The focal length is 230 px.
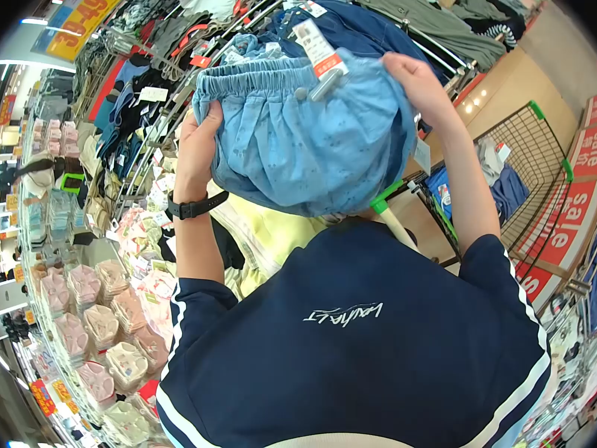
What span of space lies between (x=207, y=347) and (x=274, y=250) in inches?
15.27

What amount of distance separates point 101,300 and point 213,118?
2.61m

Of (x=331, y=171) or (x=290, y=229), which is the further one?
(x=290, y=229)

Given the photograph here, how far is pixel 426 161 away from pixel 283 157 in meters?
0.28

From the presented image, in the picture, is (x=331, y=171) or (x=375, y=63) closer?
(x=375, y=63)

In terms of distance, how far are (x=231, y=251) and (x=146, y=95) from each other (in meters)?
0.75

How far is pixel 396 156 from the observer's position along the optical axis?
1.512 feet

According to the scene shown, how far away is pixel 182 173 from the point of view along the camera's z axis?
25.3cm

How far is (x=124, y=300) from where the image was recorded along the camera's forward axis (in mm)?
1577

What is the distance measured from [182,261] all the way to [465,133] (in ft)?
1.50

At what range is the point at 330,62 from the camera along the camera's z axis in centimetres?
23.6

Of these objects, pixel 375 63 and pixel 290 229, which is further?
pixel 290 229

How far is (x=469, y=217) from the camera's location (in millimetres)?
288

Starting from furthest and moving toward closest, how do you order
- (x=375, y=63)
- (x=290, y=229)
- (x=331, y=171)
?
(x=290, y=229), (x=331, y=171), (x=375, y=63)

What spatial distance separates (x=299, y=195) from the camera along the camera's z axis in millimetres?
361

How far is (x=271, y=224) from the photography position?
0.62 m

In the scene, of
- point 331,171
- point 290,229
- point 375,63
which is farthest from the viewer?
point 290,229

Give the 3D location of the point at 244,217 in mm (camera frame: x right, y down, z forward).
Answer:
(-163, -22, 684)

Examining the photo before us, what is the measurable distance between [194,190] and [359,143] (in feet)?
0.78

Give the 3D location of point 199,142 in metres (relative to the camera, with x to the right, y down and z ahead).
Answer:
(-0.115, -0.097, 0.238)

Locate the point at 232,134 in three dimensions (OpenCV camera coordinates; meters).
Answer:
(-0.078, -0.108, 0.252)

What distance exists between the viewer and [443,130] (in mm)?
252

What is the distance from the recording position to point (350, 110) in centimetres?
27.0
